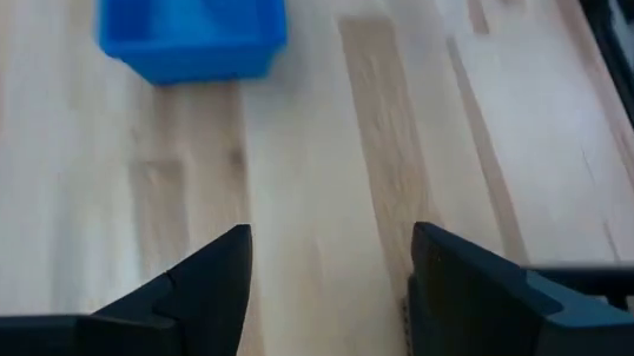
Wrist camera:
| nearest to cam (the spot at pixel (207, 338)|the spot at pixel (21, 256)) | The spot at pixel (207, 338) |
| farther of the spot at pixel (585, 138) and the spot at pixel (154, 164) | The spot at pixel (585, 138) |
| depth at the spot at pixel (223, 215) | 0.262 m |
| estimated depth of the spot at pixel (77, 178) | 0.255 m |
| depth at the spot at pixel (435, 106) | 0.311 m |
